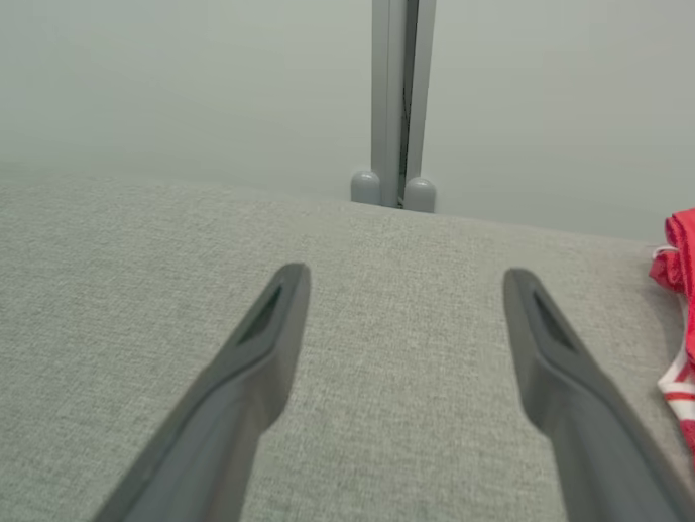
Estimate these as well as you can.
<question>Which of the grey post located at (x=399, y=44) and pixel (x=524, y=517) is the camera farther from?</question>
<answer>When the grey post located at (x=399, y=44) and pixel (x=524, y=517) are compared by camera distance, the farther is the grey post located at (x=399, y=44).</answer>
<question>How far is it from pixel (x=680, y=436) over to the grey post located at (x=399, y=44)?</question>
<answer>The 3D distance between pixel (x=680, y=436) and the grey post located at (x=399, y=44) comes to 46.8 cm.</answer>
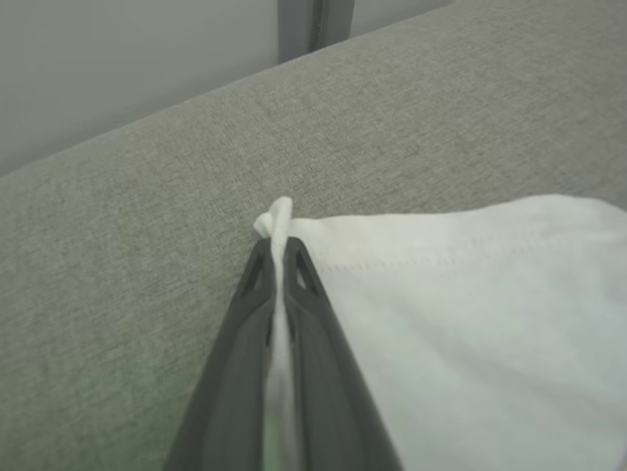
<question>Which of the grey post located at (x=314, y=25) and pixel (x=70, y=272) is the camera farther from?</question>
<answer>When the grey post located at (x=314, y=25) and pixel (x=70, y=272) are compared by camera distance, the farther is the grey post located at (x=314, y=25).</answer>
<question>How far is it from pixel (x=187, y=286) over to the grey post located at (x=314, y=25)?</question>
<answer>The 3D distance between pixel (x=187, y=286) and the grey post located at (x=314, y=25) comes to 42.9 cm.</answer>
